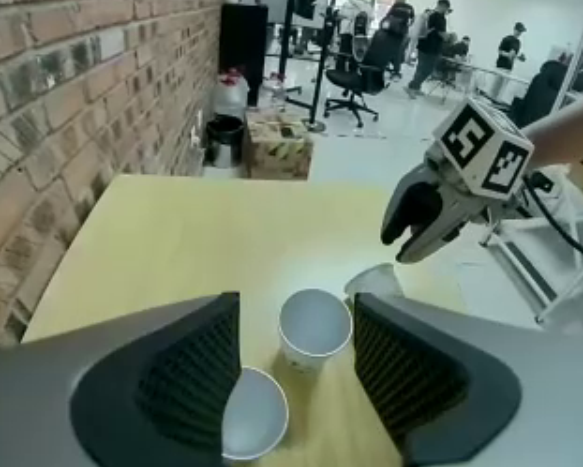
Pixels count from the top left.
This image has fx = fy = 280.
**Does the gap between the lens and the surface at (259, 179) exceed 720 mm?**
Yes.

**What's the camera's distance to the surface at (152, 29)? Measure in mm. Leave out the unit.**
594

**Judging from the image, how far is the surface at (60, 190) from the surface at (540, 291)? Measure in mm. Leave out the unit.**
1891

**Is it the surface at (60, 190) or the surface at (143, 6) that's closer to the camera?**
surface at (60, 190)

